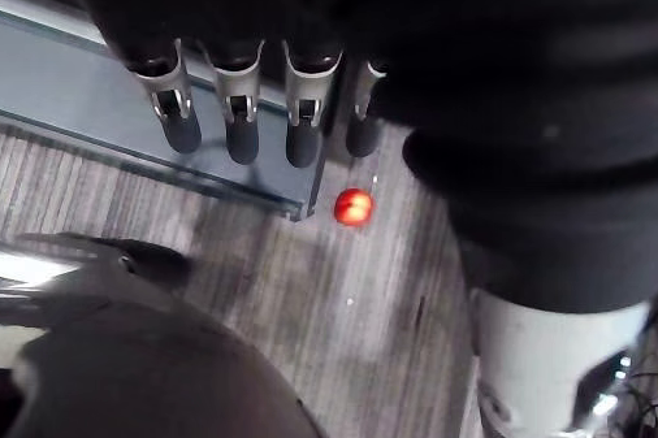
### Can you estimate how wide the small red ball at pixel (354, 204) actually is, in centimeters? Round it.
roughly 5 cm

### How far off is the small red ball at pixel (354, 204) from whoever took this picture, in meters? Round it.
roughly 0.54 m

